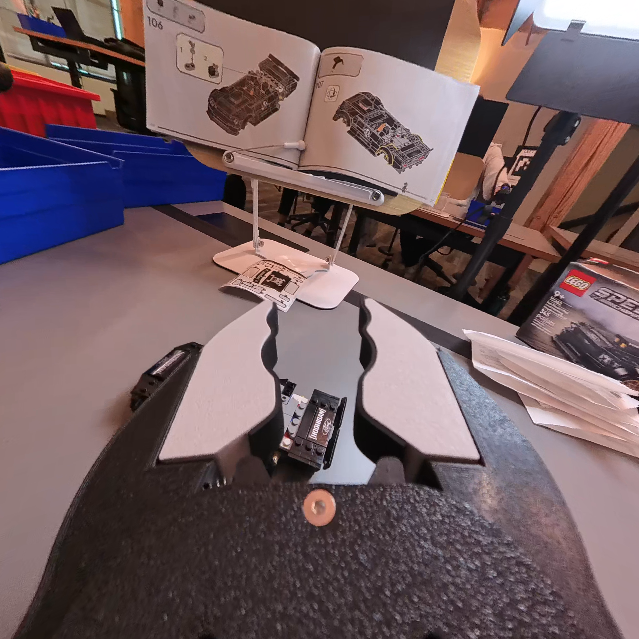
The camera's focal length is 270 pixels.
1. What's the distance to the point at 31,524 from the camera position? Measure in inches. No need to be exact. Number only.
6
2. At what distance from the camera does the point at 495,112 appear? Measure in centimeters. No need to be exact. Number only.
119
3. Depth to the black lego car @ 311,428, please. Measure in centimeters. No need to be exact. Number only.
20
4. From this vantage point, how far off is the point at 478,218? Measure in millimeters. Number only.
1520
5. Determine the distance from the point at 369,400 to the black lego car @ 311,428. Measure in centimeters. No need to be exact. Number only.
14
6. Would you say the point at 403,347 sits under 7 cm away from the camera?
No
